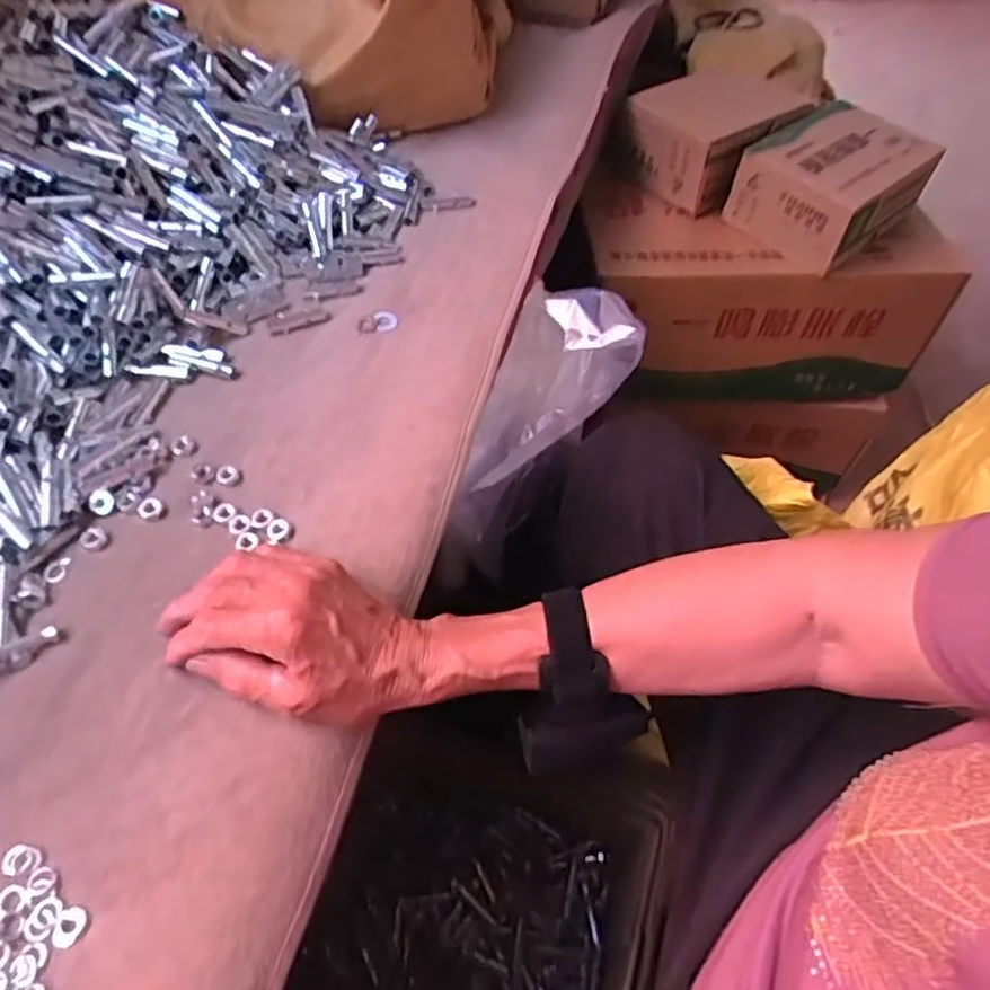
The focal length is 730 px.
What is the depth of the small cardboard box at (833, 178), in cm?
76.2
